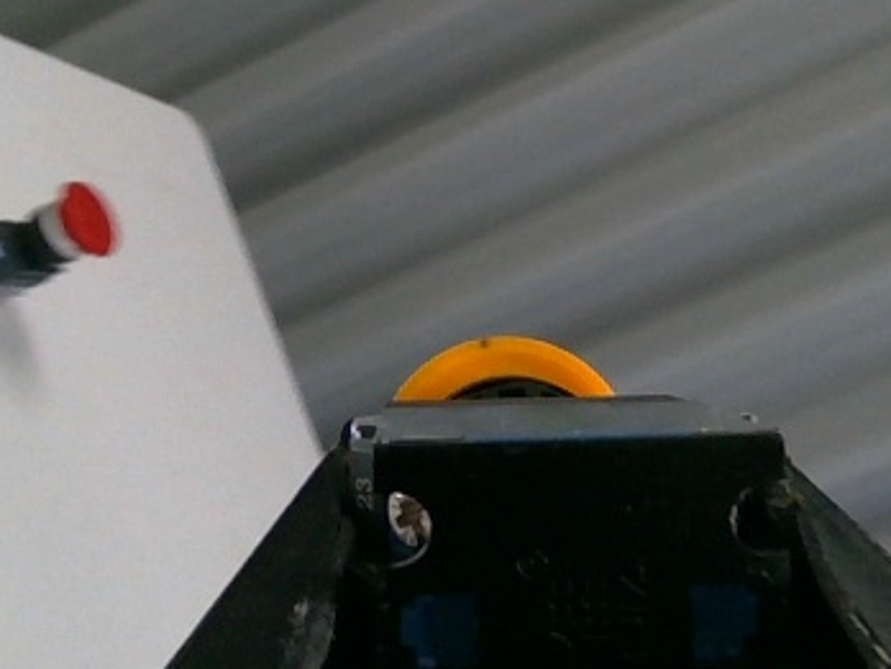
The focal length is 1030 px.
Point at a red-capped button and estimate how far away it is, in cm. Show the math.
Location: (85, 219)
Edge pixels: (65, 195), (113, 244)
Size in pixels = sqrt((113 - 65)^2 + (244 - 195)^2) = 69 px
Real size: about 3.3 cm
Distance = focal length * real size / size in pixels = 1030 * 3.3 / 69 = 49.3 cm
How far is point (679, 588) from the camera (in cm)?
8.1
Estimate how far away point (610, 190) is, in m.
0.95
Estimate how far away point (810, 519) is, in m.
0.08
